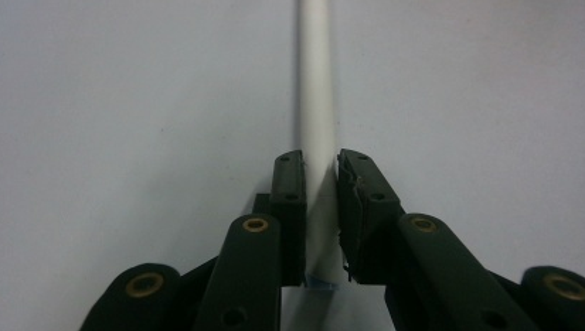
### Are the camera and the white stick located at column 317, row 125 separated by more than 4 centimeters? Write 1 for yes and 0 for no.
1

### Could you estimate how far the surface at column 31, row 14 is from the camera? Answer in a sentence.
Looking through the camera, the surface at column 31, row 14 is about 15.5 centimeters away.

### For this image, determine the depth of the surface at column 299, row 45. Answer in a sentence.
The depth of the surface at column 299, row 45 is 13.7 centimeters.

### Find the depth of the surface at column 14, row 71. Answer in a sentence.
The surface at column 14, row 71 is at a depth of 14.1 centimeters.

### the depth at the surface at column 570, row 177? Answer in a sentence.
The surface at column 570, row 177 is at a depth of 10.9 centimeters.

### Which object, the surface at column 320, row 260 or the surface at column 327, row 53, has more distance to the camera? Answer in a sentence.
Of the pair the surface at column 320, row 260 and the surface at column 327, row 53, the one farther out is the surface at column 327, row 53.

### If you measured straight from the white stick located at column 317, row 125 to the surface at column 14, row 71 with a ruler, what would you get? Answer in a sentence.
The estimated distance from the surface at column 14, row 71 to the white stick located at column 317, row 125 is 14.5 centimeters.

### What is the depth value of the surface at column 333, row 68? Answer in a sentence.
The surface at column 333, row 68 is at a depth of 13.3 centimeters.

